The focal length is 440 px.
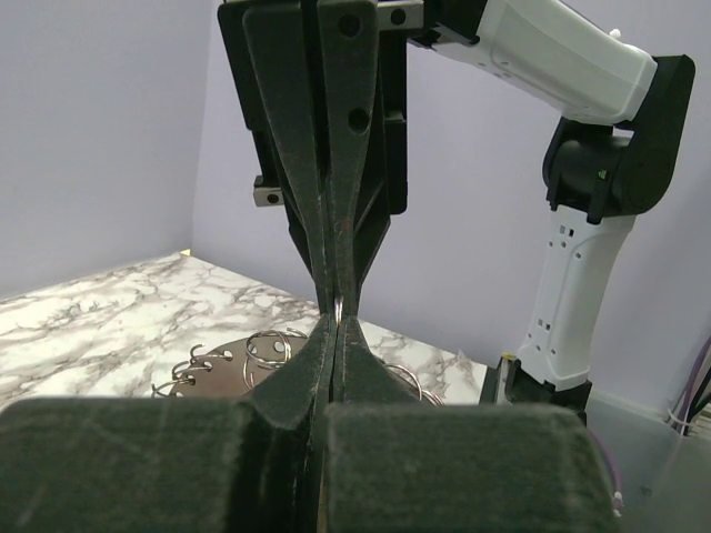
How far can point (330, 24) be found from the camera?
15.3cm

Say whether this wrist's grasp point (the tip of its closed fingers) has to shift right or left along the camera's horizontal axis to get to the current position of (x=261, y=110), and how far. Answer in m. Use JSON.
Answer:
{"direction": "left", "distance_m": 0.035}

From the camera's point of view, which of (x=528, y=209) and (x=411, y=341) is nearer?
(x=528, y=209)

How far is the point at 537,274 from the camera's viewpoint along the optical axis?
0.782 meters

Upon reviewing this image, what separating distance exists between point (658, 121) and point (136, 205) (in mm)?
845

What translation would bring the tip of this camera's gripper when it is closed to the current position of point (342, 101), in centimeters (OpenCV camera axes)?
(0.0, -8.2, 1.3)

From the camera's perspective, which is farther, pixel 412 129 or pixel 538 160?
pixel 412 129

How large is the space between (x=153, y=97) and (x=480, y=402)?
79.0cm

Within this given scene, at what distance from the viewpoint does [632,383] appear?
2.493 ft

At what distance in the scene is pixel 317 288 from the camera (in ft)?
0.541

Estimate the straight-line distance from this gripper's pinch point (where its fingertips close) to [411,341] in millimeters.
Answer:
693

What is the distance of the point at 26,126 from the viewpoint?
620 millimetres

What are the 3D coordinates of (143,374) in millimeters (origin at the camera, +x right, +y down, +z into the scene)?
(-280, 134, 563)

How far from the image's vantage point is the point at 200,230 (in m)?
1.018

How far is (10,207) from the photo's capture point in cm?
63.6

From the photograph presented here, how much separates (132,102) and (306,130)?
75.4cm

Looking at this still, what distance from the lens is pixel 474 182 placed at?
2.556 ft

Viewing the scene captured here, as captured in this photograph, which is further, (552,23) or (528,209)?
(528,209)

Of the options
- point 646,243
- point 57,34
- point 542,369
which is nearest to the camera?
point 542,369

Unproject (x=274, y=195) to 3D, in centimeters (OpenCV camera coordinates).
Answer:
(-4.3, -3.9, 22.5)

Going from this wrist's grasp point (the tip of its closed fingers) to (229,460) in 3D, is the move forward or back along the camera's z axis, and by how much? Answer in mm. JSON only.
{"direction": "back", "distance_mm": 112}

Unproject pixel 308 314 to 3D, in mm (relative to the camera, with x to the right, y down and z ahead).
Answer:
(-96, 82, 834)

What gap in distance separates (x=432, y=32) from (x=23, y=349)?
2.021 ft

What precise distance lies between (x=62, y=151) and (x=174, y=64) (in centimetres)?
27.7

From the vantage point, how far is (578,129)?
0.396 metres

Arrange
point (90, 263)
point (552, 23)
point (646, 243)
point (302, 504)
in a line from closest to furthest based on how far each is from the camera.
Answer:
point (302, 504), point (552, 23), point (646, 243), point (90, 263)

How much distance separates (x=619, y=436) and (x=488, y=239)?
14.85 inches
